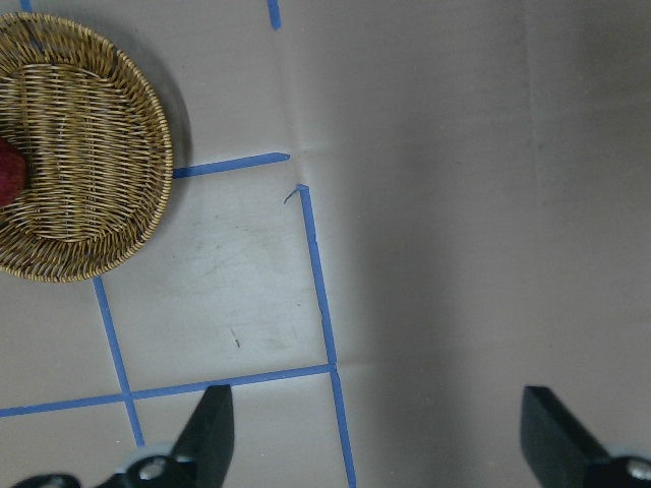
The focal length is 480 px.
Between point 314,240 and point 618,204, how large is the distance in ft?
1.042

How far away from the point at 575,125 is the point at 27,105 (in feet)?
1.777

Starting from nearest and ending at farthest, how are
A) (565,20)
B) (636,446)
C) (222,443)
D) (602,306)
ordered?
(222,443)
(565,20)
(602,306)
(636,446)

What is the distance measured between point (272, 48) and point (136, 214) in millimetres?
213

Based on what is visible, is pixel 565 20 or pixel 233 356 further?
pixel 233 356

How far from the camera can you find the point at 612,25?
450mm

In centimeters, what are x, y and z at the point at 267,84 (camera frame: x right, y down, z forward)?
(-6.6, -15.5, 46.4)

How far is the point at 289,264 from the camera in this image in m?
0.505

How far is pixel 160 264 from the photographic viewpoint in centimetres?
50.6

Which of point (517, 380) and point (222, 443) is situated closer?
point (222, 443)

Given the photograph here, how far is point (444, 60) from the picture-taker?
0.458 m

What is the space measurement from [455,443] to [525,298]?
0.190 meters

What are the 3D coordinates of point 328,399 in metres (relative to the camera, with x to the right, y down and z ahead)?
(-0.007, 0.177, 0.540)

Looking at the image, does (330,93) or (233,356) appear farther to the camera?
(233,356)

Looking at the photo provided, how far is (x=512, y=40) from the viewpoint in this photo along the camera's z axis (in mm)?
453

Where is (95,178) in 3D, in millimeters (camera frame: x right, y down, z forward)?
(-243, -66, 480)

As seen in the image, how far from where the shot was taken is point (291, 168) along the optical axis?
0.482m

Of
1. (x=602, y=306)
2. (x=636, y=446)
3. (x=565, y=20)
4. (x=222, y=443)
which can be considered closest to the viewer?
(x=222, y=443)

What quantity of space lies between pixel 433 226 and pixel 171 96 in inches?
11.58

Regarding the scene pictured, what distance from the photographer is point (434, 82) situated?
46.3 cm

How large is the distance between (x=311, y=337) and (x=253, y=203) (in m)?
0.159

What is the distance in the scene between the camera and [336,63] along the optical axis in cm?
45.9

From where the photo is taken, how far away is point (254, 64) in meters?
0.459
